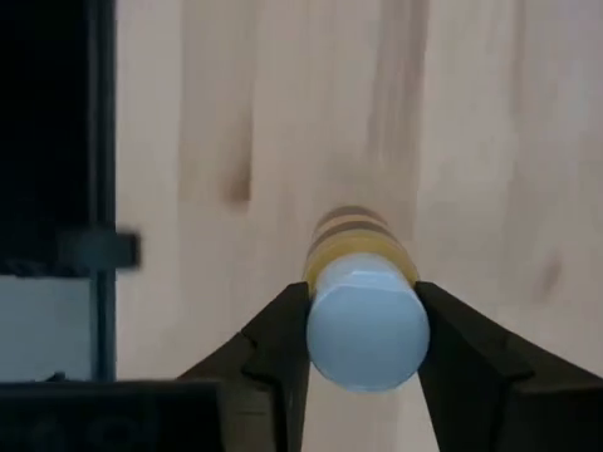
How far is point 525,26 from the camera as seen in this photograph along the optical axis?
0.191 meters

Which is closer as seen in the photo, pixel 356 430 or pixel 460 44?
pixel 460 44

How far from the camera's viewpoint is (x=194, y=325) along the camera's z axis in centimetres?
25.4

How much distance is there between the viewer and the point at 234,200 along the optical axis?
9.41 inches

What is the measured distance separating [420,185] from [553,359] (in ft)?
0.510

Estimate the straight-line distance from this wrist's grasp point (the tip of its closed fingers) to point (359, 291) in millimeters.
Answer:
25

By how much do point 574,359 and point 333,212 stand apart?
14.4 centimetres

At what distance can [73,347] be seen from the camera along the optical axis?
0.291 m

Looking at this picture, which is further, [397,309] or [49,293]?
[49,293]

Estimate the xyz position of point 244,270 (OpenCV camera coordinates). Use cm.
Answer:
(-3.3, 2.6, 24.2)

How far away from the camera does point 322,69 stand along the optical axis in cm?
21.9

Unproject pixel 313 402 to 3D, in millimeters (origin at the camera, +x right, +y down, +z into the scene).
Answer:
(7, 104, 238)

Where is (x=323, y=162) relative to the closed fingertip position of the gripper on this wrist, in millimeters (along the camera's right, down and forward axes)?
(-3, -54, 115)

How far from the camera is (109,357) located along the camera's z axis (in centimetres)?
27.4

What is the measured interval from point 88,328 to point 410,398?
0.216 meters

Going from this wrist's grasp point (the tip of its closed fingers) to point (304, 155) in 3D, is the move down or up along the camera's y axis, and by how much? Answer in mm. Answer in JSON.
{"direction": "up", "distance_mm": 58}

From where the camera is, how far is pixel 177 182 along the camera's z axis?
0.248 m

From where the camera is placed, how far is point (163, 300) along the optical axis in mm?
258

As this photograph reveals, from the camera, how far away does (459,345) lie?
0.239ft

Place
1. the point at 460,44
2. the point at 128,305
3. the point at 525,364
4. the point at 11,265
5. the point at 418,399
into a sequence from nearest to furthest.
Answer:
the point at 525,364
the point at 460,44
the point at 418,399
the point at 128,305
the point at 11,265

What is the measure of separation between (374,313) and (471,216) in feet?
0.469

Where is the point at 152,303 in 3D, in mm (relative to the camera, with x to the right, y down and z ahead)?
(-94, 49, 260)

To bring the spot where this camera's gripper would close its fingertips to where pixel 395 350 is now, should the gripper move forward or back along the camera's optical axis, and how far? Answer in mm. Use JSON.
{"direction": "back", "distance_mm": 24}

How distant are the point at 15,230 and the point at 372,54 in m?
0.260

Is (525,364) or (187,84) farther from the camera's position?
(187,84)

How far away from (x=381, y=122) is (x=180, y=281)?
0.152m

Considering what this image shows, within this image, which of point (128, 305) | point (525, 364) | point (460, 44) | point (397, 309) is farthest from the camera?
point (128, 305)
